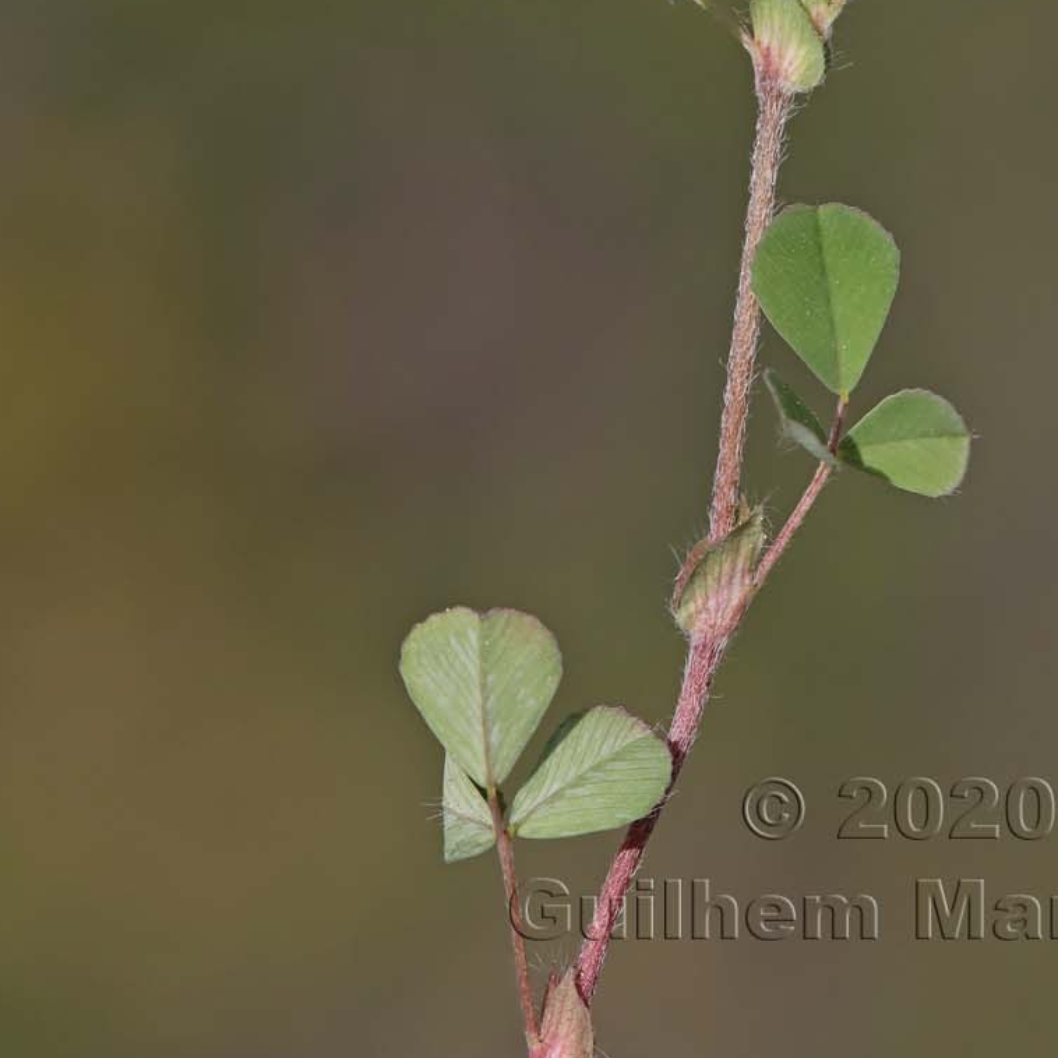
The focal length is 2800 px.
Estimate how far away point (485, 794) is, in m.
0.105
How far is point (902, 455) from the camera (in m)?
0.105
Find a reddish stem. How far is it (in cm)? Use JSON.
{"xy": [511, 917], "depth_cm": 9.8}
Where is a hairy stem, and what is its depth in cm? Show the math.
Position in the image: (723, 518)
Edges: (586, 1001), (786, 91)
Span in pixels = sqrt((786 - 586)**2 + (1001 - 91)**2) = 932 px
Physical span ~ 3.2 cm
Depth = focal length * physical span / span in pixels = 2800 * 3.2 / 932 = 9.6 cm
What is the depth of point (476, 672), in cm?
10.3
